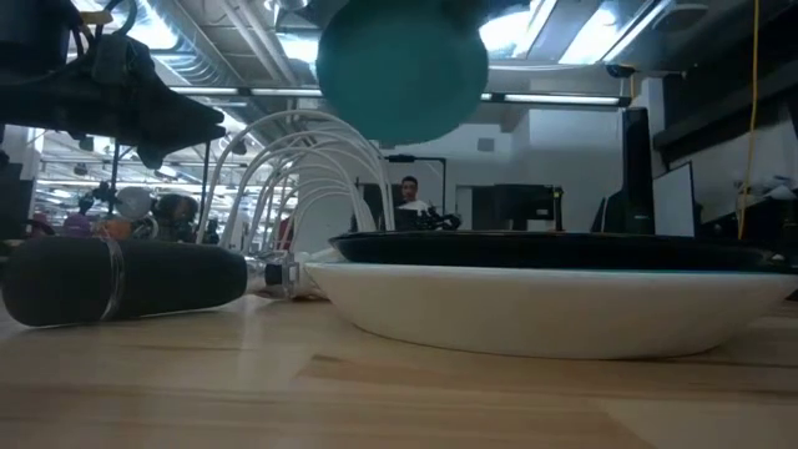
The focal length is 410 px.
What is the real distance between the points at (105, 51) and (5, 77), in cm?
11.9
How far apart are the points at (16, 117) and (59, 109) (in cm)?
4.4
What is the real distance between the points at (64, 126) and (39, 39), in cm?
8.4
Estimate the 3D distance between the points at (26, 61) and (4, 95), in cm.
5.3
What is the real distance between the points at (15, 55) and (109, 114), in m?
0.103
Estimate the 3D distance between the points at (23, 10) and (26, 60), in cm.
4.6
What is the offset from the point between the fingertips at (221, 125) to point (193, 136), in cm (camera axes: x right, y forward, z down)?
-3.3, 0.4, 1.2
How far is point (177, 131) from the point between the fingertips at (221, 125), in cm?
5.1
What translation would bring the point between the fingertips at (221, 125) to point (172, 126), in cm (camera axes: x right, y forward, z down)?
-3.3, -3.9, 1.1
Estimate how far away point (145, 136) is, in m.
0.456
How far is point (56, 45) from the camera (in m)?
0.408
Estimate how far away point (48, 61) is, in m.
0.411
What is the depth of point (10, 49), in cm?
39.2
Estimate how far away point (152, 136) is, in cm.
45.9
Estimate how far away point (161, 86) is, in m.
0.415
